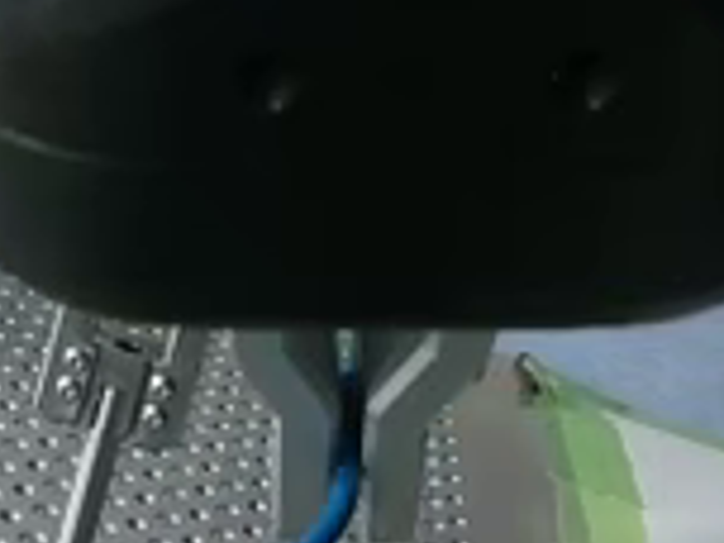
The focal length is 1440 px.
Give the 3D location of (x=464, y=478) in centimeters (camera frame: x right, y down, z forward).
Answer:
(4.4, 8.8, 61.4)

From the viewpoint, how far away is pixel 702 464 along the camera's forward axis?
73.9cm

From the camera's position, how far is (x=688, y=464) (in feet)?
2.392

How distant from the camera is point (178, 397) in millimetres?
302

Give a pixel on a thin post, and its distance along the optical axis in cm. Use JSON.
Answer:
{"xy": [111, 407], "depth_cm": 30.2}

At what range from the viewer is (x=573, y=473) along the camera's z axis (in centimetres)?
65.9

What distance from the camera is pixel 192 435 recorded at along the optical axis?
0.564 metres

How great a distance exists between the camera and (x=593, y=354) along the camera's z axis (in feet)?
2.798

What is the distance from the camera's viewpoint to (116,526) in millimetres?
479

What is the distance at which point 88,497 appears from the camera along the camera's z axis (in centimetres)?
31.0
